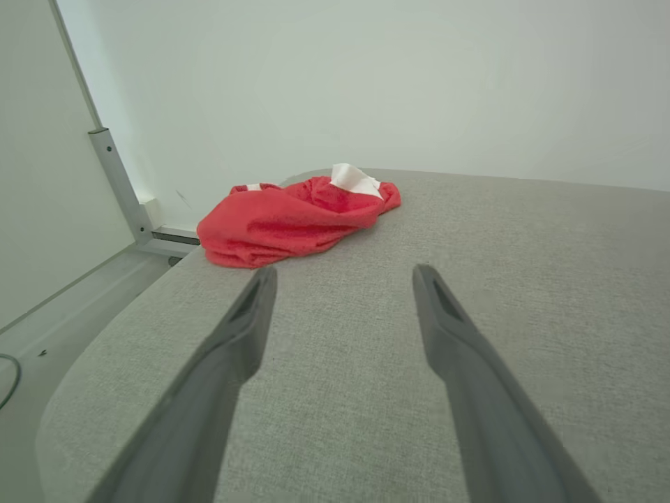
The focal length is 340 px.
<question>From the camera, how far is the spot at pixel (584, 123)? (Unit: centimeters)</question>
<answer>The camera is 55.4 cm from the spot at pixel (584, 123).</answer>
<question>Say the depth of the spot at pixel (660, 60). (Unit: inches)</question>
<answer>19.0 in, roughly.</answer>
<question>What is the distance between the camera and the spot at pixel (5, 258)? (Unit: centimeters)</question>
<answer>That's 64.2 cm.</answer>
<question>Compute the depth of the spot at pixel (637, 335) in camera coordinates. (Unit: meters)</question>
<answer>Estimated at 0.216 m.</answer>
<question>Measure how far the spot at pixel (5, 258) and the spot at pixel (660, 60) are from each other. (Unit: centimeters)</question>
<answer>That's roughly 118.6 cm.</answer>
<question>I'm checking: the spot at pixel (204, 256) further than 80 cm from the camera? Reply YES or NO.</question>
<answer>NO</answer>
